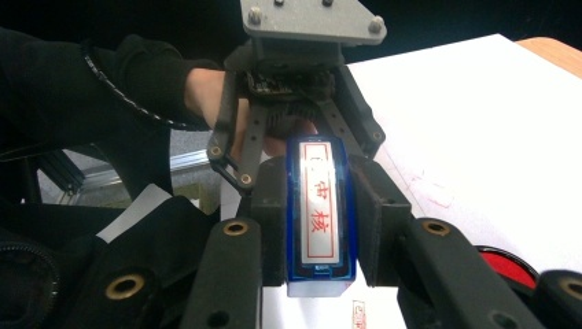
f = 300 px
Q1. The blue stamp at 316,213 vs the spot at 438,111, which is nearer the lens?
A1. The blue stamp at 316,213 is closest.

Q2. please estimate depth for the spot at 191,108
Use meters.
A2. 0.255 m or so.

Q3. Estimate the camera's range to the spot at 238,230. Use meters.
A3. Roughly 0.071 m from the viewpoint.

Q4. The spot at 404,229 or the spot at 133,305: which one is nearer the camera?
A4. The spot at 133,305 is in front.

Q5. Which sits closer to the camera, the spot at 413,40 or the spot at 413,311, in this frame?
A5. Pretty sure it's the spot at 413,311.

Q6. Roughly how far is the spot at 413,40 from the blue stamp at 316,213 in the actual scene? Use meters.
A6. approx 0.751 m

